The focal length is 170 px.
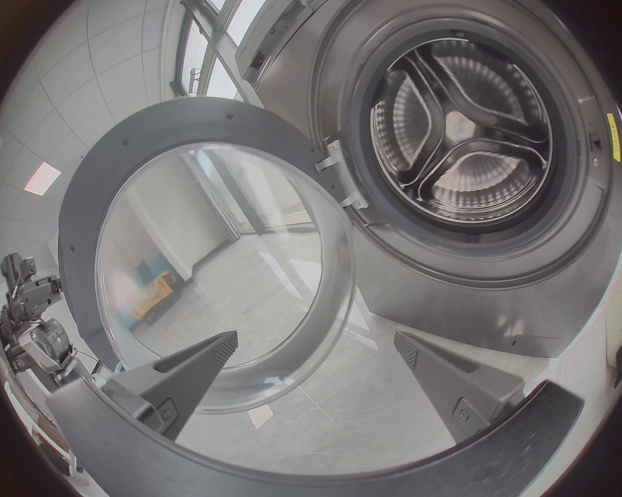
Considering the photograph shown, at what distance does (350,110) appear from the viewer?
19.9 cm

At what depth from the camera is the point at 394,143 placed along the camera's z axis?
41.8cm

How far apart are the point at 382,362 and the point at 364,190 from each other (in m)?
0.46

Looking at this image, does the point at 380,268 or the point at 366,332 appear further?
the point at 366,332

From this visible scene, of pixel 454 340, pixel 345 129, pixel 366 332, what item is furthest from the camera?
pixel 366 332

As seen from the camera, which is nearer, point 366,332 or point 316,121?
point 316,121

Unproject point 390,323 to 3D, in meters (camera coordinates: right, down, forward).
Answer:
(0.258, 0.246, 0.490)

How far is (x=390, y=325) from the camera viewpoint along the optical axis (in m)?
0.48

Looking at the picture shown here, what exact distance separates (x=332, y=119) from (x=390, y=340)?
0.57 metres

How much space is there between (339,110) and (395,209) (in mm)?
183

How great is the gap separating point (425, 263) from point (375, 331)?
32.6 centimetres

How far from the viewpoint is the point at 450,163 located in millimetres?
346

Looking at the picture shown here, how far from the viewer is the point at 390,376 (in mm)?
357

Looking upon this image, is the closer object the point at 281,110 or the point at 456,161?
the point at 281,110

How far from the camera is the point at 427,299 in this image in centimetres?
31.6

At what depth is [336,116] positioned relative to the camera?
0.22 m

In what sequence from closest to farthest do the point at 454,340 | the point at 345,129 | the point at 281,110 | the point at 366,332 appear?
the point at 345,129
the point at 281,110
the point at 454,340
the point at 366,332

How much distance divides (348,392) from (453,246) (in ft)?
1.47

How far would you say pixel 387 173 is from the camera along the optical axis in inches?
11.44

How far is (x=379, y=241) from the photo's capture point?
1.074ft

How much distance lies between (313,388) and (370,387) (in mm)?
175

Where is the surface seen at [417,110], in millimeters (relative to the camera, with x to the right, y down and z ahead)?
(279, -362, 314)

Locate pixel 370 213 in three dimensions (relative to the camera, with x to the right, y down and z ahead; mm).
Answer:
(113, -67, 305)
